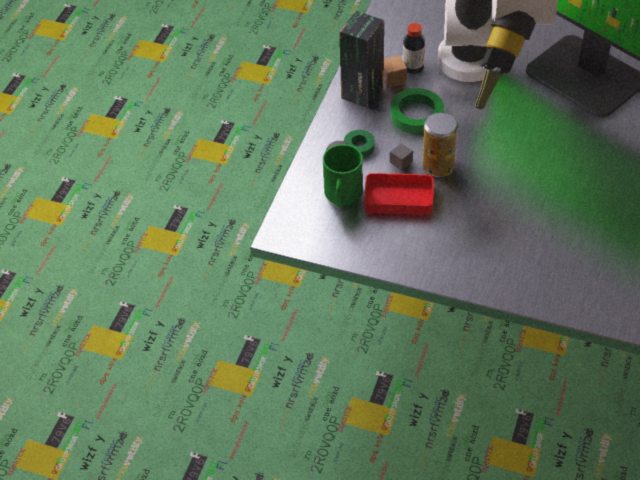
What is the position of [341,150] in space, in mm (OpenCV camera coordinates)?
(42, -176, 2258)

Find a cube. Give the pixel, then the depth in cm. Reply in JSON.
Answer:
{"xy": [394, 72], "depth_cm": 245.0}

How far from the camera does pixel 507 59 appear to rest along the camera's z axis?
2117 millimetres

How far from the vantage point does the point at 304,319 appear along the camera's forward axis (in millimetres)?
2915

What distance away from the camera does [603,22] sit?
7.695 ft

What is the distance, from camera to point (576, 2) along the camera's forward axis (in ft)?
7.773

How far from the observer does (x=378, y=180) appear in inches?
90.57

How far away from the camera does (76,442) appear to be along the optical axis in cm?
271.2

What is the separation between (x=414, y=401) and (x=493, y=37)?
98.6 centimetres

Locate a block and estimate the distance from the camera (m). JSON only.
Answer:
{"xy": [401, 156], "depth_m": 2.305}

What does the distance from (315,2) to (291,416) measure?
1533 millimetres

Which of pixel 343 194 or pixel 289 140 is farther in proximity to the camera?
pixel 289 140

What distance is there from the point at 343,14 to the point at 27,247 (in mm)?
1271

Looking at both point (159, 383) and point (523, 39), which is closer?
point (523, 39)

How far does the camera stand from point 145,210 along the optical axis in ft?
10.386

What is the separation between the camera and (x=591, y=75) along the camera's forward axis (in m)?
2.470

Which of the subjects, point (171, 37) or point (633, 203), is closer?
point (633, 203)

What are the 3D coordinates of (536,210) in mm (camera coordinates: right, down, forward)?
(423, -58, 2247)

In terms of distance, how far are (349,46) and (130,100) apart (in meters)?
1.275
